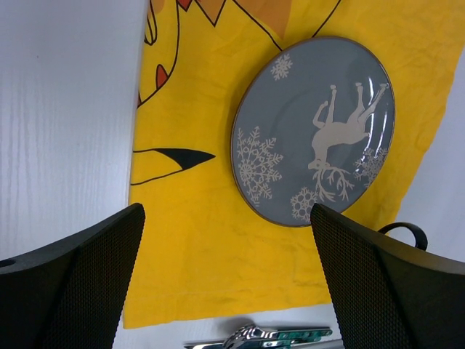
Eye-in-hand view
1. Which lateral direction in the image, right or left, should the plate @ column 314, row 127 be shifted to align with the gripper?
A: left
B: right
A
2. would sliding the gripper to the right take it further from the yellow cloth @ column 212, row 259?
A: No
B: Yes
B
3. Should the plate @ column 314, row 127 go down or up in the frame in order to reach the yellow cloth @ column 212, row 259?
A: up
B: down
B
